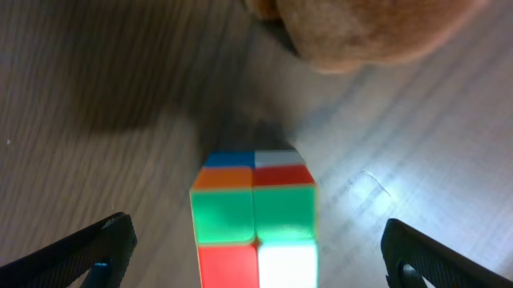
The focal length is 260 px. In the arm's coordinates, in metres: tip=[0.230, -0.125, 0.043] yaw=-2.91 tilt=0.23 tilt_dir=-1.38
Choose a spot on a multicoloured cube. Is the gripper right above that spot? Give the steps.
Multicoloured cube: pixel (253, 189)
Where the gripper would land: (253, 228)
Error right in the picture ~ 0.000 m
Error up in the picture ~ 0.016 m
Picture right, in the arm's axes = (cos(yaw), sin(yaw)) = (cos(-2.91), sin(-2.91)) = (-0.973, -0.230)
Picture up, in the arm's axes = (-sin(yaw), cos(yaw)) = (0.230, -0.973)
Move = error right * picture right + error up * picture up = 0.000 * (-0.973, -0.230) + 0.016 * (0.230, -0.973) = (0.004, -0.016) m
Target = tip + move = (0.230, -0.125) + (0.004, -0.016) = (0.234, -0.141) m
Distance to move = sqrt(0.004**2 + (-0.016)**2) = 0.016 m
Lined up (within 0.02 m)? 0.016 < 0.02, so yes
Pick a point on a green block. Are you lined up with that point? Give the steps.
Green block: pixel (223, 216)
Where the gripper would land: (253, 228)
Error right in the picture ~ -0.012 m
Error up in the picture ~ 0.005 m
Picture right, in the arm's axes = (cos(yaw), sin(yaw)) = (cos(-2.91), sin(-2.91)) = (-0.973, -0.230)
Picture up, in the arm's axes = (-sin(yaw), cos(yaw)) = (0.230, -0.973)
Move = error right * picture right + error up * picture up = -0.012 * (-0.973, -0.230) + 0.005 * (0.230, -0.973) = (0.013, -0.002) m
Target = tip + move = (0.230, -0.125) + (0.013, -0.002) = (0.243, -0.127) m
Distance to move = sqrt(0.013**2 + (-0.002)**2) = 0.013 m
Lined up (within 0.02 m)? 0.013 < 0.02, so yes
